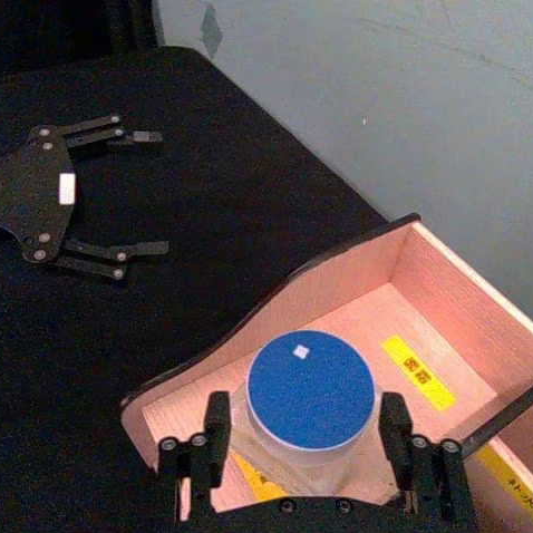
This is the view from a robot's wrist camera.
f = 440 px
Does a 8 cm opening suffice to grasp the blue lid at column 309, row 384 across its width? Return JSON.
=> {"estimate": true}
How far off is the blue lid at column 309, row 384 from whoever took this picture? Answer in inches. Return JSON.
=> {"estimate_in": 6.1}
